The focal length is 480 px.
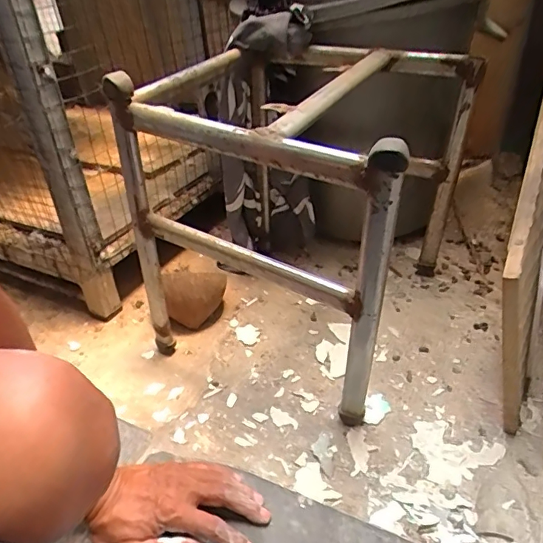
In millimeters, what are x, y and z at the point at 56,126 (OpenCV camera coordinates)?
(-265, -179, 595)

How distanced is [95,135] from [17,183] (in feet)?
1.92

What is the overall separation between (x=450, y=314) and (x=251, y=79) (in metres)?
0.44

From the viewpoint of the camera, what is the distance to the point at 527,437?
1.661ft

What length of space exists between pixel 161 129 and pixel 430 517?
1.453 feet

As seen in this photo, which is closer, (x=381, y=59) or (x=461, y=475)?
(x=461, y=475)

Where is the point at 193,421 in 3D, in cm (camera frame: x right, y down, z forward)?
(-9.4, 18.0, 57.8)

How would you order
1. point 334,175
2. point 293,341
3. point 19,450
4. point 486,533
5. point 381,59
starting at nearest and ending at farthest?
point 19,450, point 334,175, point 486,533, point 381,59, point 293,341

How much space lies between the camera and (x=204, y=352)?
67.8cm

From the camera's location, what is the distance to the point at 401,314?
71.0 cm

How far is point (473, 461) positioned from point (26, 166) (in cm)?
64.0

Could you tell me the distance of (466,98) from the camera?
0.58 meters

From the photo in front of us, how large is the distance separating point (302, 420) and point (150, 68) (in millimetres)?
583

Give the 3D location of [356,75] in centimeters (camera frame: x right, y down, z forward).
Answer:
(9.3, -21.4, 52.5)

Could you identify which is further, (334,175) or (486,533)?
(486,533)

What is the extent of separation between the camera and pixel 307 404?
1.918 feet

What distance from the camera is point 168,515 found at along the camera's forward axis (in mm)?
403

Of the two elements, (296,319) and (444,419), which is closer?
(444,419)

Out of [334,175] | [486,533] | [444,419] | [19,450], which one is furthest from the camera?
[444,419]

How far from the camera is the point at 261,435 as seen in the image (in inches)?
21.77

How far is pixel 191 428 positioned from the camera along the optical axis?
22.42 inches

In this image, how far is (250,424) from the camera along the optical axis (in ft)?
1.86

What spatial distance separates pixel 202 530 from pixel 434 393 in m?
0.32
